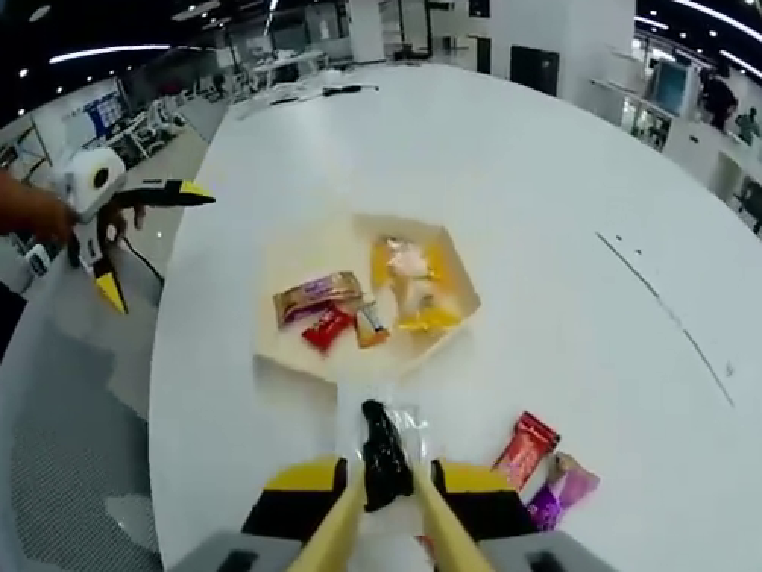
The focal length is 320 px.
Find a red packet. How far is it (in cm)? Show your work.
Pixel: (334, 320)
Edge pixels: (311, 345), (343, 311)
Size in pixels = √((343 − 311)² + (345 − 311)²) = 47 px
Real size ≈ 4.2 cm
Distance from the camera = focal length × real size / size in pixels = 320 × 4.2 / 47 = 28.6 cm
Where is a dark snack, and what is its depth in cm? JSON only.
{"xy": [389, 480], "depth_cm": 12.7}
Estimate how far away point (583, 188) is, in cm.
43.2
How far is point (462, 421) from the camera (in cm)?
23.3
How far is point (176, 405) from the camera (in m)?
0.255
